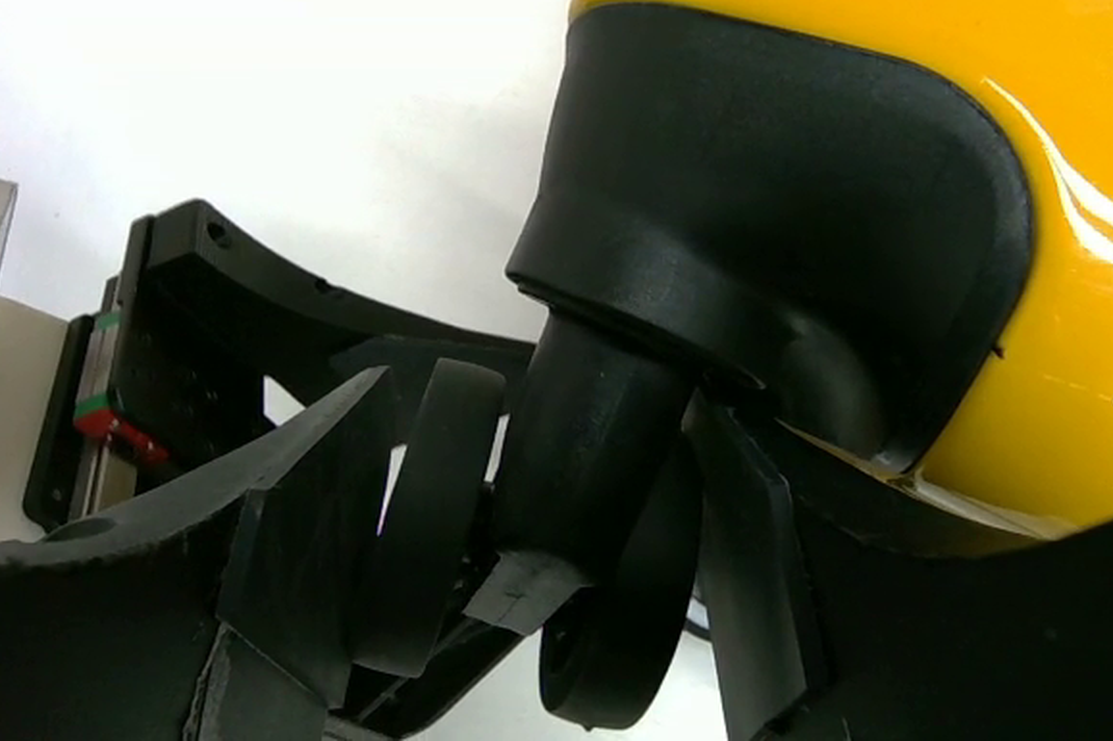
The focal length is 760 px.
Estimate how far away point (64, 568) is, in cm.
5.4
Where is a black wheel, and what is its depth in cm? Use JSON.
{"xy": [413, 568], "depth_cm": 11.8}
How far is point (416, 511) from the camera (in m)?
0.120
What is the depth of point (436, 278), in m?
0.351
